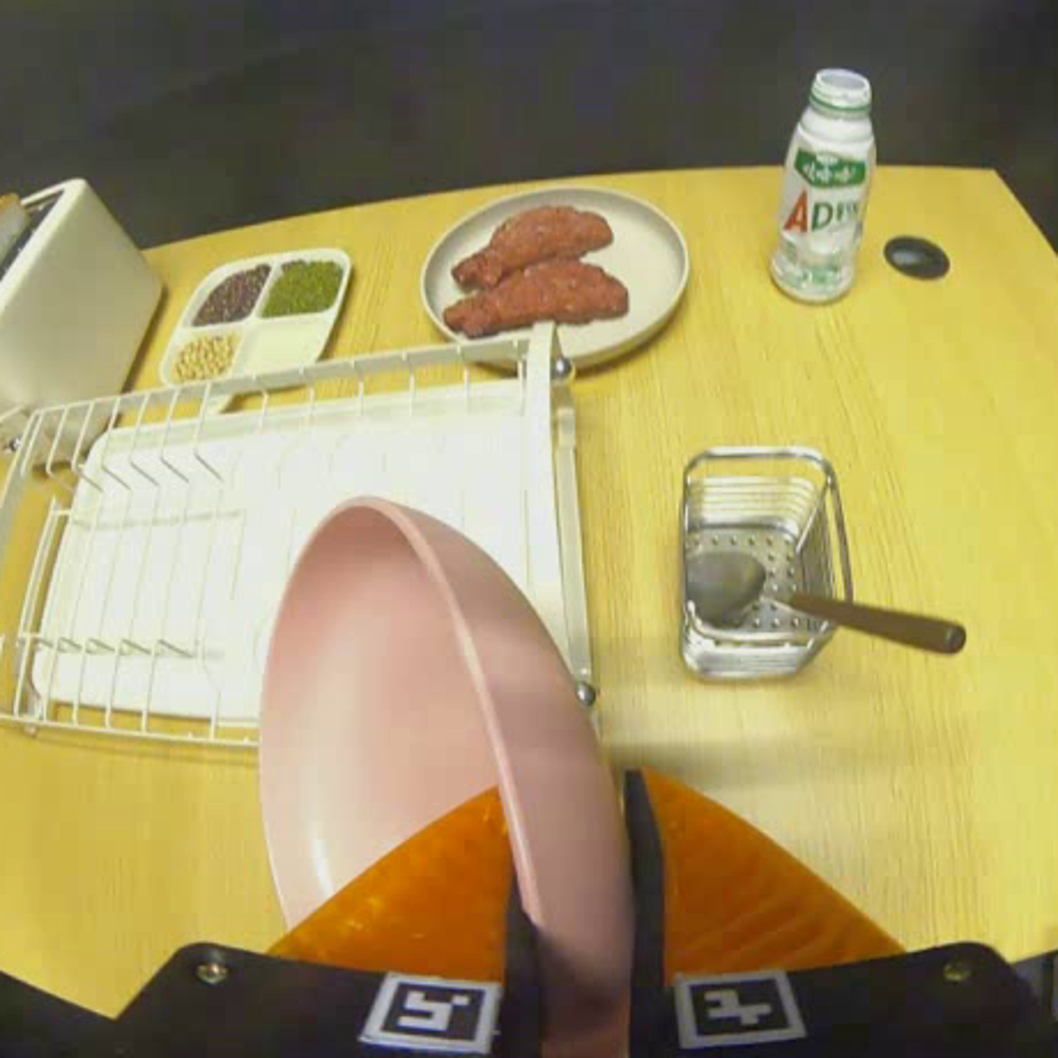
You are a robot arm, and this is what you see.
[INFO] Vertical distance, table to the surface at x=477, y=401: 1.8 cm
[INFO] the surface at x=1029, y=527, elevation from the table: 0.0 cm
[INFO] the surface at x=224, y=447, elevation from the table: 1.8 cm
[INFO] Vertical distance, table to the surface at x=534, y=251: 3.3 cm
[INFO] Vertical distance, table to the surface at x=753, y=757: 0.0 cm
